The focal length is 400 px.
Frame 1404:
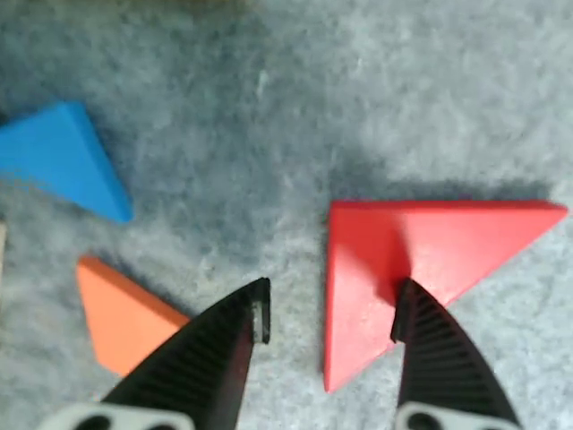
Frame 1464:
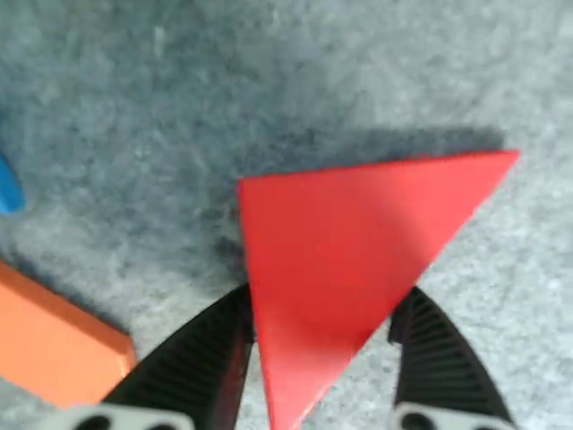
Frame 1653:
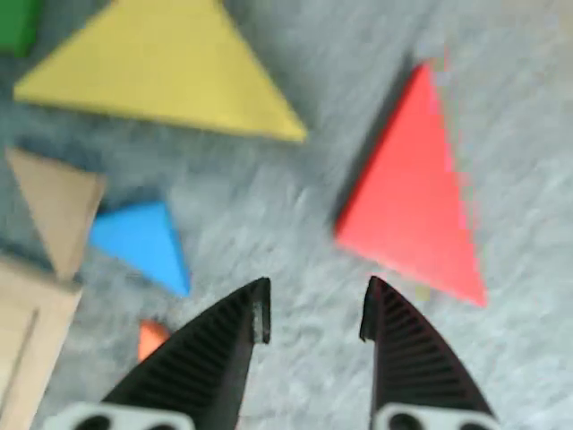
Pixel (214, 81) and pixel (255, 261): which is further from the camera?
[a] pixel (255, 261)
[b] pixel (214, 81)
a
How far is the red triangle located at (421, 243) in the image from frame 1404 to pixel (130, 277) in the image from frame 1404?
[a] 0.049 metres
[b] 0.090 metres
b
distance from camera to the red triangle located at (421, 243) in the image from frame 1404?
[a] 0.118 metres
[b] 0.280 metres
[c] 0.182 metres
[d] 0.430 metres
a
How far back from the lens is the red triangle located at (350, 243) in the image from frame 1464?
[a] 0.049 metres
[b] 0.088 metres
b
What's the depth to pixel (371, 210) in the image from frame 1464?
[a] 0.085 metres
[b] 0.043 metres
a
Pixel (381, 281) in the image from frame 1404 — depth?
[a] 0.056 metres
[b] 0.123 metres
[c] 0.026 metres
b
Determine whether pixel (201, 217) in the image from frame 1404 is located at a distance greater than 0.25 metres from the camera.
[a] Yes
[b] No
b
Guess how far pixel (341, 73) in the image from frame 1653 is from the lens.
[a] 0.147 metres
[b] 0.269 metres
a
